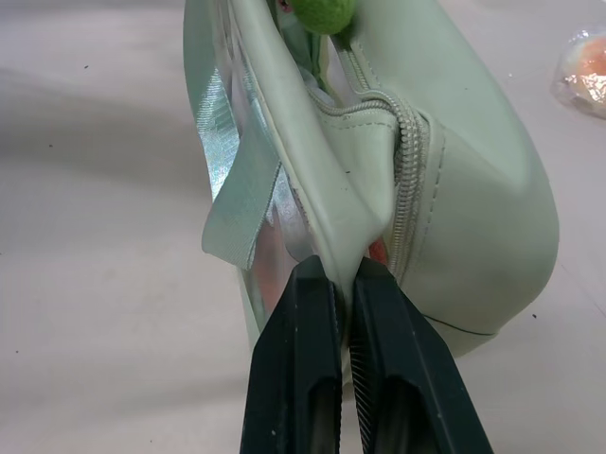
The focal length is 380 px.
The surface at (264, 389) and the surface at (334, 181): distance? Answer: 4.5 cm.
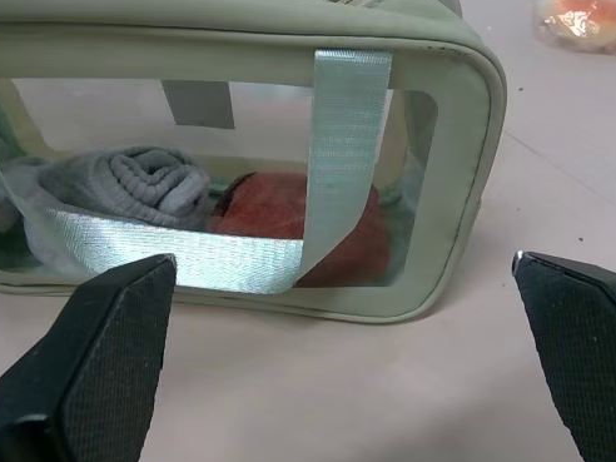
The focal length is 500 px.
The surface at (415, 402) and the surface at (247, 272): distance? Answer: 9.2 cm.
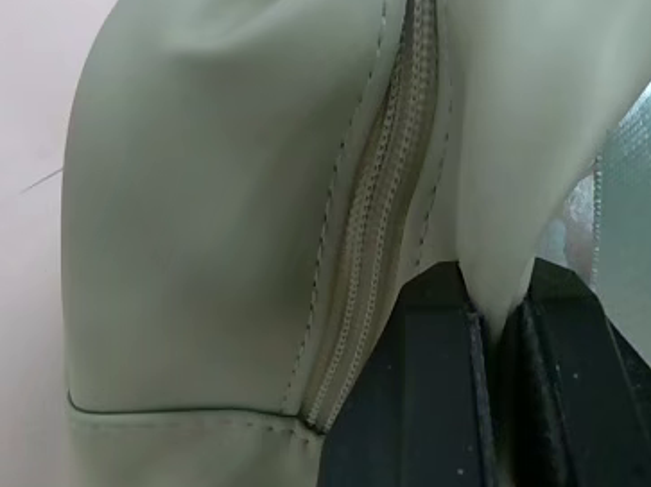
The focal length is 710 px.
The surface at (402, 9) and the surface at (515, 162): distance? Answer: 3.0 cm.
